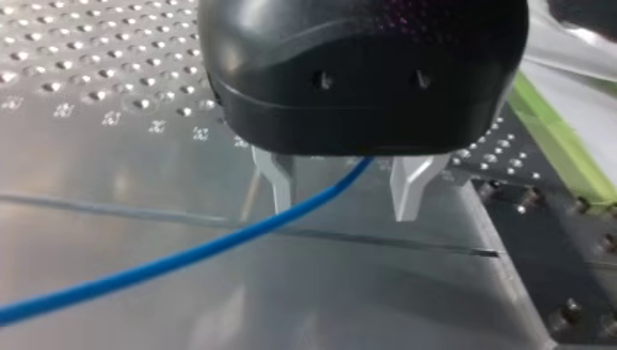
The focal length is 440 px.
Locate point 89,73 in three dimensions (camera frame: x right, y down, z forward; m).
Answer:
(-0.112, -0.058, 0.222)

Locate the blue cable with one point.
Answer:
(219,244)

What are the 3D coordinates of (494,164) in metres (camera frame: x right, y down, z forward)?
(0.114, -0.016, 0.281)

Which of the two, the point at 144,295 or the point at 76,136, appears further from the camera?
the point at 76,136

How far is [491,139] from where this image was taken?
0.303 m

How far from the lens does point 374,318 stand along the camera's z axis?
0.170m

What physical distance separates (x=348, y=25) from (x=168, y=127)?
0.158 m

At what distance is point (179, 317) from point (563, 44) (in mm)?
616

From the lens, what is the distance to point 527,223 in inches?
9.36

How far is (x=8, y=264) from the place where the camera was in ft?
0.463

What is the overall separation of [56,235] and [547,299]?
204 millimetres

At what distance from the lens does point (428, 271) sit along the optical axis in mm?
196

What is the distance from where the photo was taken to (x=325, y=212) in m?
0.204

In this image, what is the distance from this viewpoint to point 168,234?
16.8 cm

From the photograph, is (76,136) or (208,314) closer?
(208,314)

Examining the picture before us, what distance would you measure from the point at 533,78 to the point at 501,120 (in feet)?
0.406

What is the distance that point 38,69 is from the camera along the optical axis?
0.702ft

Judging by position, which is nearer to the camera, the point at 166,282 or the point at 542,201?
the point at 166,282
